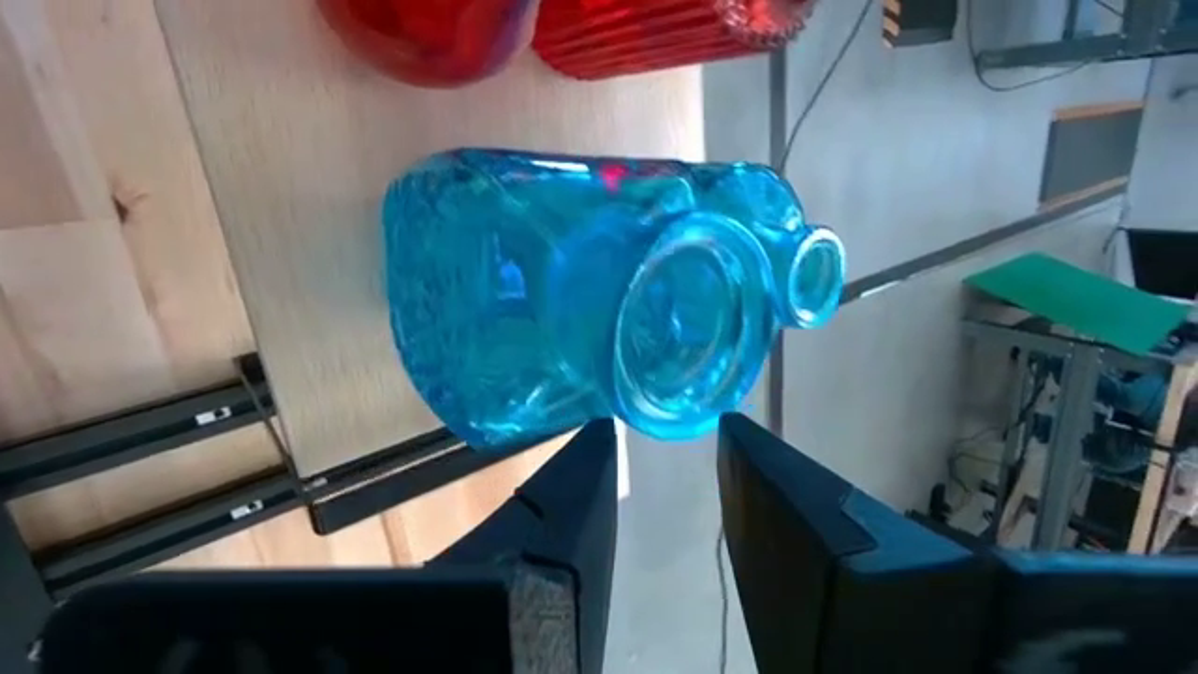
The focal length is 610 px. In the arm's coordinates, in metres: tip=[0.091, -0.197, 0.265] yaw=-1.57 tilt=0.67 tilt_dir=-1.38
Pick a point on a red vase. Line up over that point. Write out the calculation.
Red vase: pixel (438, 43)
Spot straight below the gripper: (637, 425)
Offset right in the image ≈ 0.000 m
Offset up in the image ≈ 0.082 m
Image right, in the arm's axes = (cos(yaw), sin(yaw)) = (cos(-1.57), sin(-1.57)) = (0.001, -1.000)
Image up, in the arm's axes = (-sin(yaw), cos(yaw)) = (1.000, 0.001)
Move = offset right × image right + offset up × image up = 0.000 × (0.001, -1.000) + 0.082 × (1.000, 0.001) = (0.082, 0.000) m
New position = tip + move = (0.091, -0.197) + (0.082, 0.000) = (0.173, -0.197) m
Distance to move = √(0.082² + 0.000²) = 0.082 m
Already lined up (within 0.02 m)? 0.082 ≥ 0.02, so no
